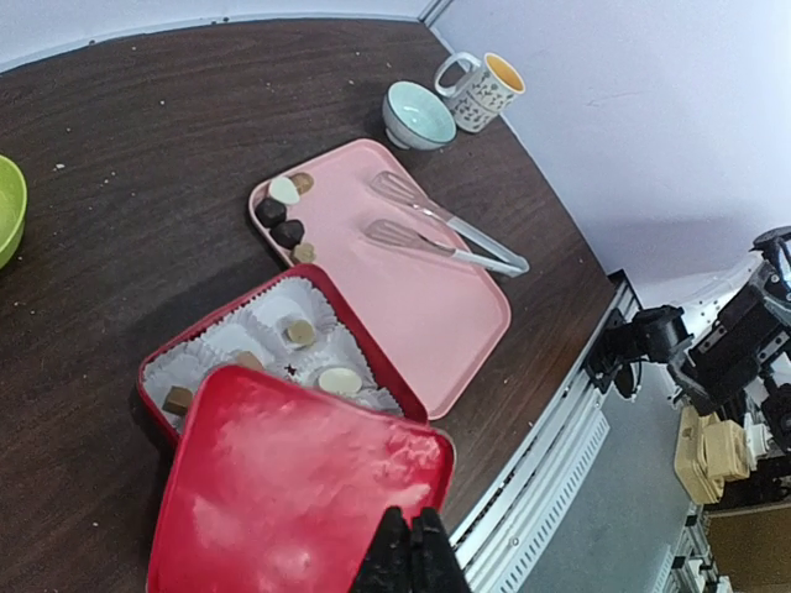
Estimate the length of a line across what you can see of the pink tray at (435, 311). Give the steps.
Actual size ≈ 31.1 cm
Edges: (320, 157), (476, 370)
Size in the image = √((476 - 320)² + (370 - 157)²) = 264 px
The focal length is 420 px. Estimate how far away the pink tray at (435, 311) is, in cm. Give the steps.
Depth = focal length × actual size / size in the image = 420 × 31.1 / 264 = 49.5 cm
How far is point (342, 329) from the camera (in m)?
0.373
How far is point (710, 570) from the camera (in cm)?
67.9
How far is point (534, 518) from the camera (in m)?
0.459
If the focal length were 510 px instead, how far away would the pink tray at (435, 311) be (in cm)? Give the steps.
Depth = focal length × actual size / size in the image = 510 × 31.1 / 264 = 60.1 cm
